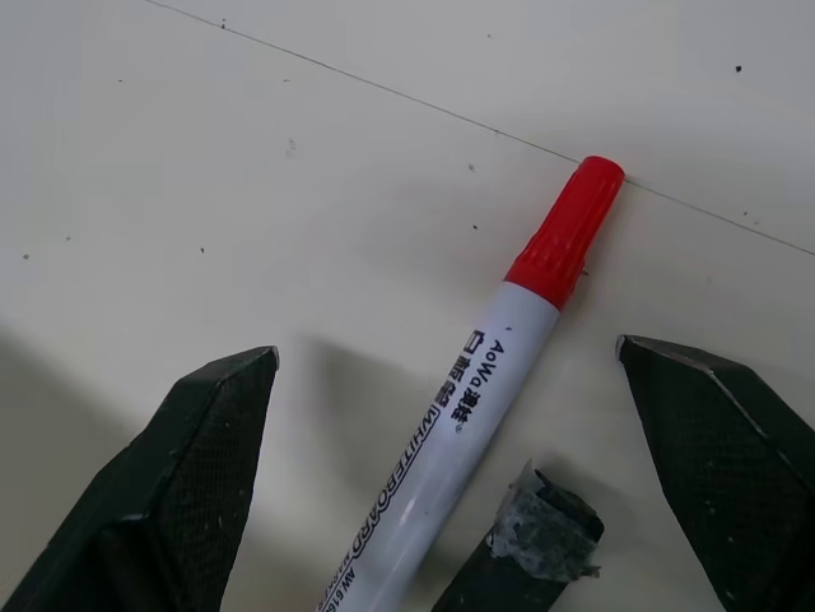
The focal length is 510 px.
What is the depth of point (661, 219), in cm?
11.3
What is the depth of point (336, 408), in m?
0.116
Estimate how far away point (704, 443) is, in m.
0.074
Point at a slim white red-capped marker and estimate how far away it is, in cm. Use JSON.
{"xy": [490, 397], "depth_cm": 10.0}
